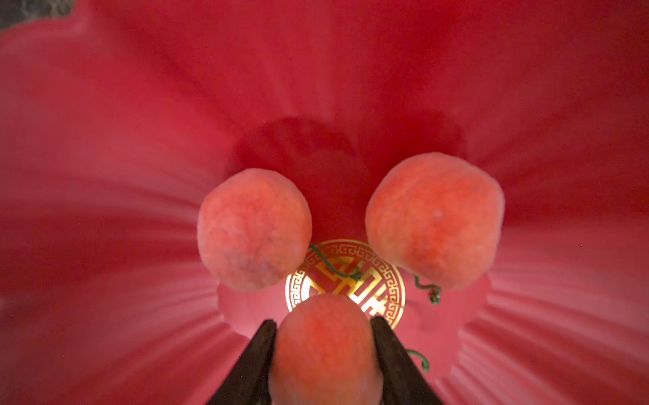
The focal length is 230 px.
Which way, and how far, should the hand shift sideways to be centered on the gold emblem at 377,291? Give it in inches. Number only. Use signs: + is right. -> 1.0
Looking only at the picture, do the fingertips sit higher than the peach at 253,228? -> no
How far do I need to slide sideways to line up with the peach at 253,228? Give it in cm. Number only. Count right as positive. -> -2.2
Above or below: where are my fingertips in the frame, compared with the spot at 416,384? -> above
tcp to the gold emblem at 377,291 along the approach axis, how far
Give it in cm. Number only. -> 2.0
